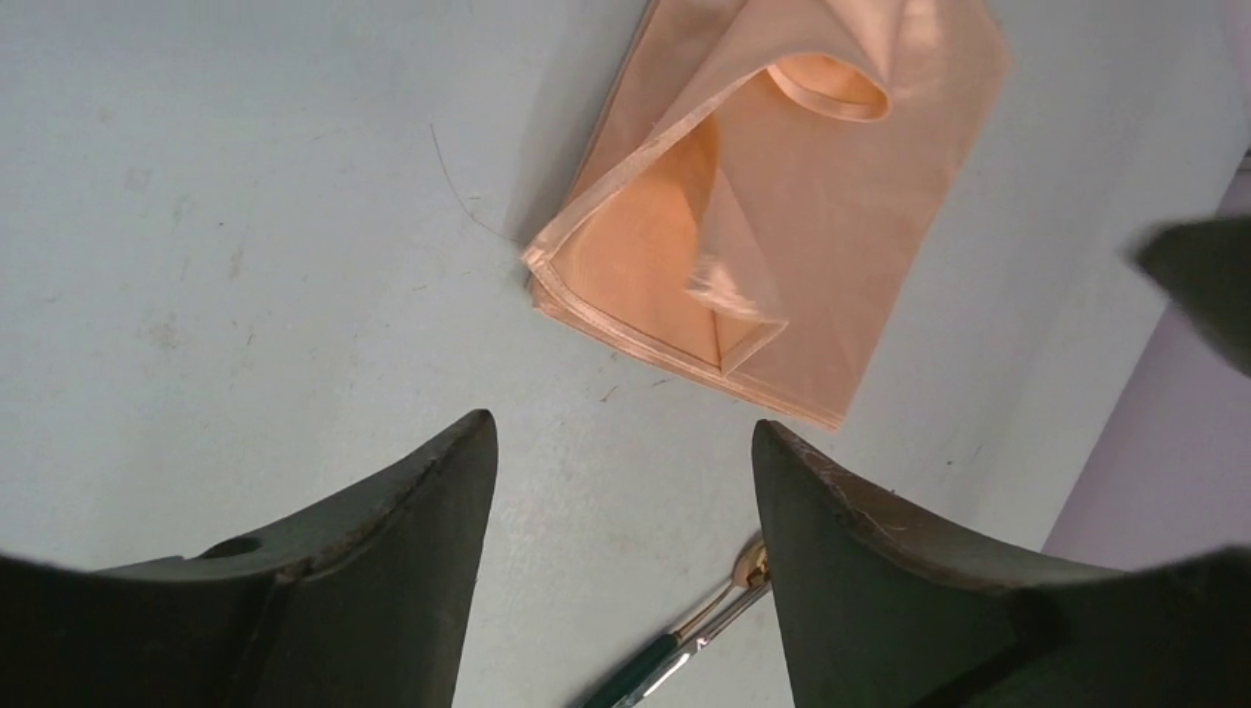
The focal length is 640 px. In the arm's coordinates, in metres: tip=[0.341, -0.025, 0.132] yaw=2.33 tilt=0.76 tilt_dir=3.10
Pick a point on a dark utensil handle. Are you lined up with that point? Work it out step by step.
Dark utensil handle: pixel (632, 674)
Where the gripper would land if lowered straight down: (444, 304)
Offset right in the image ≈ 0.089 m
Offset up in the image ≈ -0.251 m
Image right, in the arm's axes = (cos(yaw), sin(yaw)) = (cos(2.33), sin(2.33)) = (-0.688, 0.725)
Image up, in the arm's axes = (-sin(yaw), cos(yaw)) = (-0.725, -0.688)
Move = offset right × image right + offset up × image up = 0.089 × (-0.688, 0.725) + (-0.251) × (-0.725, -0.688) = (0.121, 0.237) m
New position = tip + move = (0.341, -0.025) + (0.121, 0.237) = (0.462, 0.212) m
Length of the move = √(0.121² + 0.237²) = 0.266 m
Lined up (within 0.02 m)? 0.266 ≥ 0.02, so no
